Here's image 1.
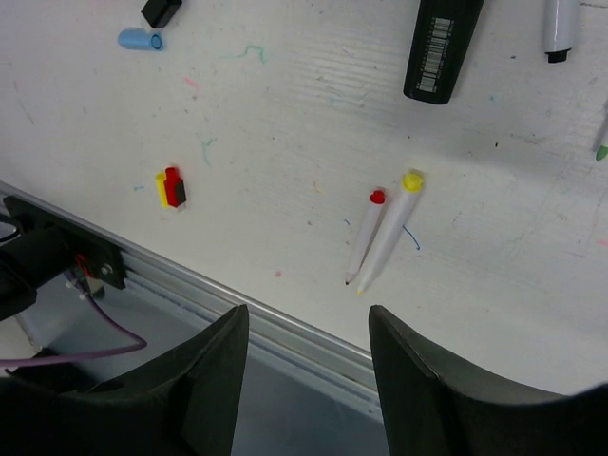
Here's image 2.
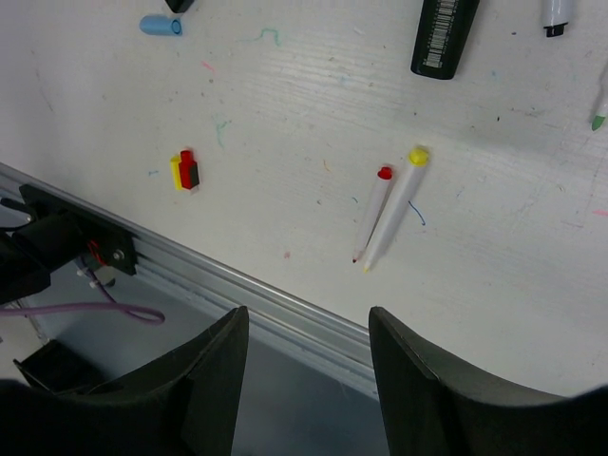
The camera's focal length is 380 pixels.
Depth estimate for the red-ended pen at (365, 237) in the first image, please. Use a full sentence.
Relative to the camera, the red-ended pen at (365, 237) in the first image sits at a depth of 0.263 metres.

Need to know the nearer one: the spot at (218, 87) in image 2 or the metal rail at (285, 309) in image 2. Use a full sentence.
Between the spot at (218, 87) in image 2 and the metal rail at (285, 309) in image 2, the one more in the foreground is the spot at (218, 87) in image 2.

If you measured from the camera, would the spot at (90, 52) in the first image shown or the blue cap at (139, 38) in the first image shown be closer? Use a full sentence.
Out of the spot at (90, 52) in the first image shown and the blue cap at (139, 38) in the first image shown, closest to the camera is the blue cap at (139, 38) in the first image shown.

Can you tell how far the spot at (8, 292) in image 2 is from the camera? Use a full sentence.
As far as I can tell, the spot at (8, 292) in image 2 is 0.392 metres from the camera.

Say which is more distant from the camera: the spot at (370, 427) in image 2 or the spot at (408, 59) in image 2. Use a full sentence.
In terms of distance to the camera, between the spot at (370, 427) in image 2 and the spot at (408, 59) in image 2 the larger belongs to the spot at (370, 427) in image 2.

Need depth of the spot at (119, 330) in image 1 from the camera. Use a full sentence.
The range from the camera to the spot at (119, 330) in image 1 is 0.535 metres.

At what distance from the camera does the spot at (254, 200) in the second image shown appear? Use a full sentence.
The spot at (254, 200) in the second image shown has a depth from the camera of 0.327 metres.

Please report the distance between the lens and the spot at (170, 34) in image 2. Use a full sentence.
The picture puts the spot at (170, 34) in image 2 at a depth of 0.272 metres.

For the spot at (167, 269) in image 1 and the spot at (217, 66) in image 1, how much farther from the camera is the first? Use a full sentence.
From the camera, the spot at (167, 269) in image 1 is more distant than the spot at (217, 66) in image 1 by 0.168 metres.

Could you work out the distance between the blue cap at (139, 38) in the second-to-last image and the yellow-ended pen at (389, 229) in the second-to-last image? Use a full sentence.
The straight-line distance between the blue cap at (139, 38) in the second-to-last image and the yellow-ended pen at (389, 229) in the second-to-last image is 0.213 metres.

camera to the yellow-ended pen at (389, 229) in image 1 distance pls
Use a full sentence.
The depth of the yellow-ended pen at (389, 229) in image 1 is 0.249 metres.

